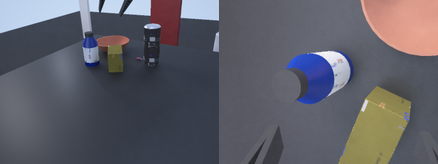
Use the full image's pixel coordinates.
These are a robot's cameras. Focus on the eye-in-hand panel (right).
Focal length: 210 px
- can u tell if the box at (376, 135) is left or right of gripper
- Right.
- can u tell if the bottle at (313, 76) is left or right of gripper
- Left.
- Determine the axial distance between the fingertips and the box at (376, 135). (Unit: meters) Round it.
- Approximately 0.07 meters.
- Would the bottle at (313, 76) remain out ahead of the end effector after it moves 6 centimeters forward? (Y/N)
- Y.
